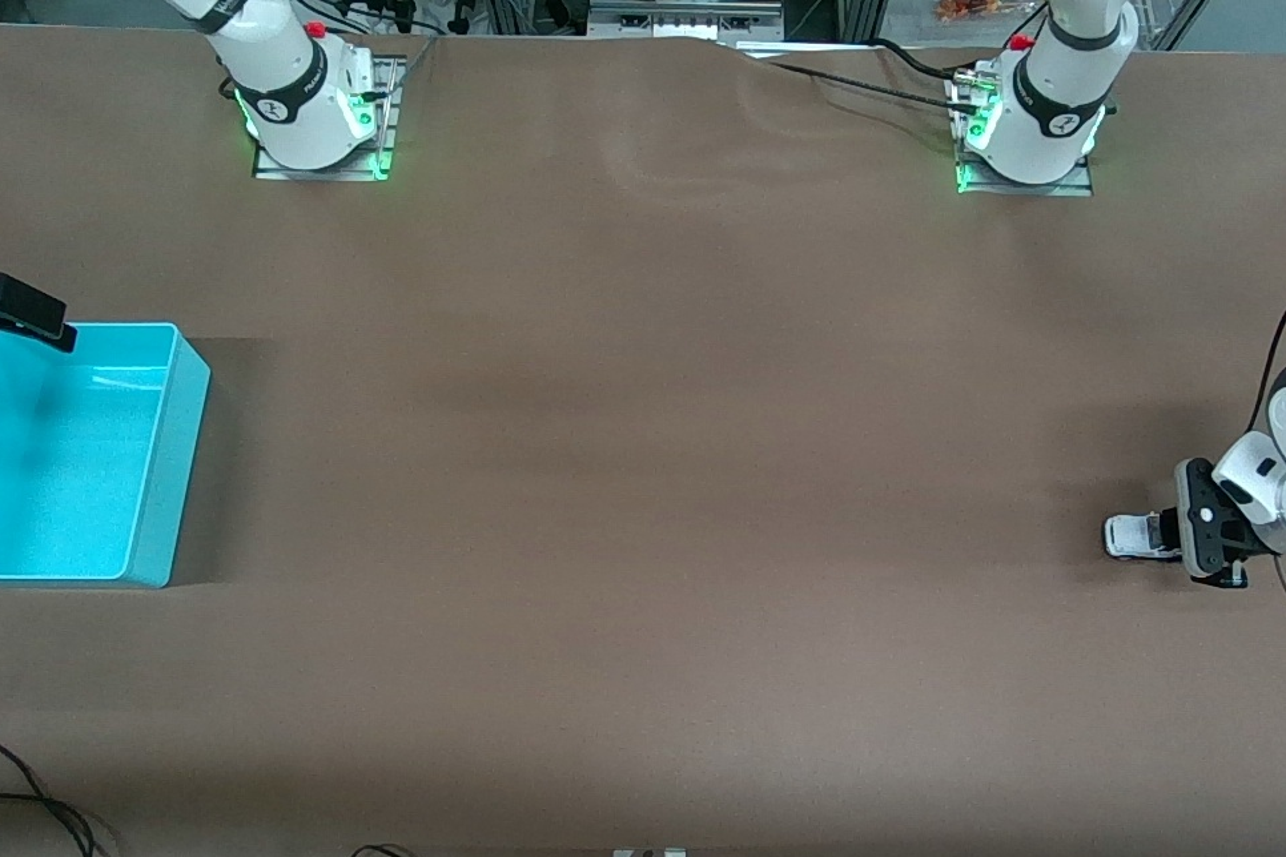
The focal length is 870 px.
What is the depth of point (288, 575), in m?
1.066
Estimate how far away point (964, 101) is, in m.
1.262
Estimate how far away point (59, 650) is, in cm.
103.9
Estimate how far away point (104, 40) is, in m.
1.334
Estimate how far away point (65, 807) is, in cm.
98.1
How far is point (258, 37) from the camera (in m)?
1.055
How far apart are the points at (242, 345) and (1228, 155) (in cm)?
141.8
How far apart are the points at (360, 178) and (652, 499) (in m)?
0.640
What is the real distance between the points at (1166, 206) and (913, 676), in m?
0.776
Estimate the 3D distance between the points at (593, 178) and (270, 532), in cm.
64.6
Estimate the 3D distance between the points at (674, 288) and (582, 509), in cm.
33.7
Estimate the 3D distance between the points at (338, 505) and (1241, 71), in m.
1.453
